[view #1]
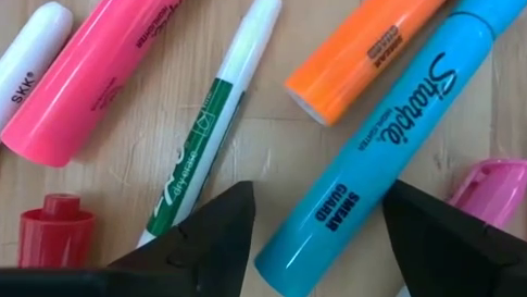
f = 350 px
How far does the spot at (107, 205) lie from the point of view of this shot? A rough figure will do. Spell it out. eleven centimetres
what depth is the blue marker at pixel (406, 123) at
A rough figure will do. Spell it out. nine centimetres
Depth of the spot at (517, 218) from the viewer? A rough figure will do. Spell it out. ten centimetres
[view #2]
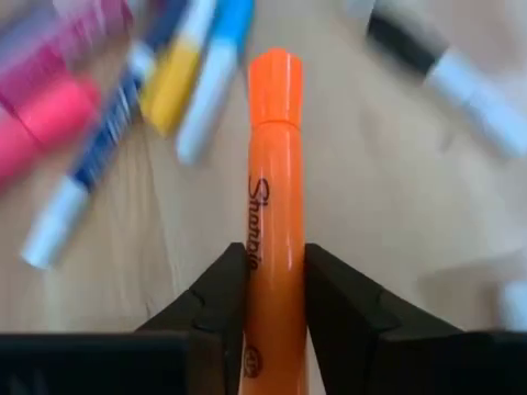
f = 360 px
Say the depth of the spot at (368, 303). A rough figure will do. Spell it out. seven centimetres
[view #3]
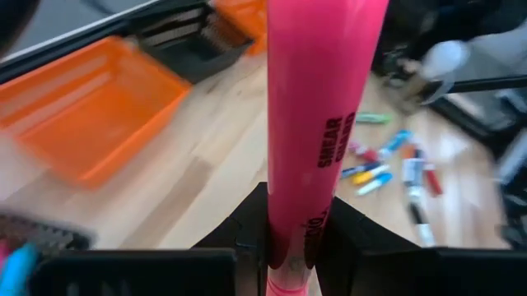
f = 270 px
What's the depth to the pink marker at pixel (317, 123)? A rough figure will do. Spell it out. five centimetres
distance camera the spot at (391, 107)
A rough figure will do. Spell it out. fifty-eight centimetres
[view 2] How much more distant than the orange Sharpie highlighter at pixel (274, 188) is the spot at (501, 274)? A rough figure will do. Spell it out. four centimetres
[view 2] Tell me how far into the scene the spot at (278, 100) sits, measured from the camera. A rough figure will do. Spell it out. ten centimetres
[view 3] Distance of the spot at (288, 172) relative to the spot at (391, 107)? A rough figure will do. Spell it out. fifty-nine centimetres
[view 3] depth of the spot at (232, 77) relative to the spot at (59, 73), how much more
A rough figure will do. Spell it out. sixteen centimetres
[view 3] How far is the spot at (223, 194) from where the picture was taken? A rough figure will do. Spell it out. thirty-one centimetres
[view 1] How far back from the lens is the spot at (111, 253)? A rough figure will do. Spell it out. eleven centimetres
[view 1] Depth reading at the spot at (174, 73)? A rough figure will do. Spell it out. eleven centimetres
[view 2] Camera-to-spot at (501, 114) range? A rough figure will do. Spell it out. sixteen centimetres
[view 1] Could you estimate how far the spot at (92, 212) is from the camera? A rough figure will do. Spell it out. eleven centimetres
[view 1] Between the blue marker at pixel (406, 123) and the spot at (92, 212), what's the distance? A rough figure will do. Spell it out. ten centimetres
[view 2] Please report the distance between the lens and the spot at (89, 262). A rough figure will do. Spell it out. twelve centimetres
